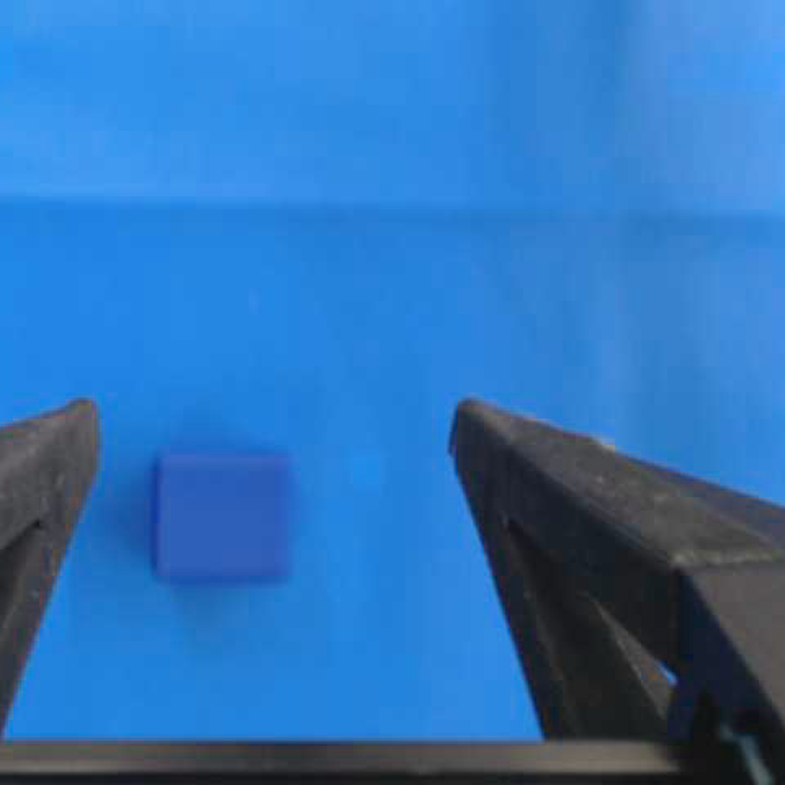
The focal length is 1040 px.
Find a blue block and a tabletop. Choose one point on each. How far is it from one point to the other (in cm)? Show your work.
Blue block: pixel (221, 515), depth ~ 29.0 cm
Tabletop: pixel (406, 246), depth ~ 34.3 cm
Gap in the image plane ~ 10.1 cm
Depth gap = 34.3 - 29.0 = 5.3 cm
Straight-line distance = sqrt(gap in the image plane**2 + depth gap**2) = sqrt(10.1**2 + 5.3**2) = 11.4 cm
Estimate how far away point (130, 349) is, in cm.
33.7
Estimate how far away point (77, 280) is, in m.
0.338
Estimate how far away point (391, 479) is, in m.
0.337
